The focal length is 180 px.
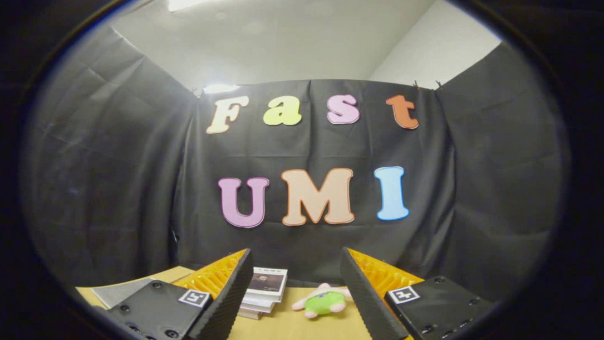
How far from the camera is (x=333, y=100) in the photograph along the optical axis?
1132mm

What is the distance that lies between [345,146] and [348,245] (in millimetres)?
607

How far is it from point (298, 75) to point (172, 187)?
235.0cm

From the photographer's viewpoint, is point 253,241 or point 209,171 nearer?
point 253,241

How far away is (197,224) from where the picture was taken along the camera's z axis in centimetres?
95.2

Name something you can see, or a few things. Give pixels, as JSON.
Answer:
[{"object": "pale ceiling", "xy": [295, 34]}, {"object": "black cloth wall", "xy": [122, 195]}, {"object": "grey flat sheet", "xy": [117, 292]}, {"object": "wooden table", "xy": [295, 334]}]

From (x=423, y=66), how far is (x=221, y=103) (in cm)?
181.7

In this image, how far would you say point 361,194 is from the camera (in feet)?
2.942

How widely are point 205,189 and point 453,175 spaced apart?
1.483m

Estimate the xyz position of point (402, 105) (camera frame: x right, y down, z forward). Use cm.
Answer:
(66.8, -50.2, 101.8)

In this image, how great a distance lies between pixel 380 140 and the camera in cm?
97.2

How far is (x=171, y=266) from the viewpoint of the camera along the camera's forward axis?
76.7cm

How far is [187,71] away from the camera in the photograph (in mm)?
1778

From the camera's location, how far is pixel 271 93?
4.081ft

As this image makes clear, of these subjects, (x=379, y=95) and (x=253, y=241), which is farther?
(x=379, y=95)

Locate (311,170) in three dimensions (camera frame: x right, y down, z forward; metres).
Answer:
(0.051, 0.001, 0.988)

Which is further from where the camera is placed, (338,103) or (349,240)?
(338,103)

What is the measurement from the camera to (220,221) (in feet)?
3.173
